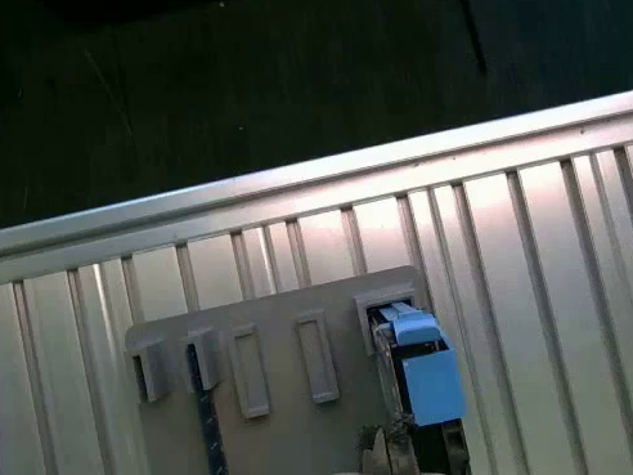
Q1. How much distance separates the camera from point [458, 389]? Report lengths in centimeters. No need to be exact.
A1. Roughly 19 centimeters from the viewpoint.

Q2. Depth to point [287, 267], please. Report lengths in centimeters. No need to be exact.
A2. Roughly 36 centimeters from the viewpoint.

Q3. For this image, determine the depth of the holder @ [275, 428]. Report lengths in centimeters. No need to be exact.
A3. I'd say 34 centimeters.

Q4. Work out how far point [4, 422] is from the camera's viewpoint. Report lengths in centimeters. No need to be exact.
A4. Around 37 centimeters.

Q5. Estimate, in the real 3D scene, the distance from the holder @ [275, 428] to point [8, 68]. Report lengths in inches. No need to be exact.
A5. My estimate is 49 inches.

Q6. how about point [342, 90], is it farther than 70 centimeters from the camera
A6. yes

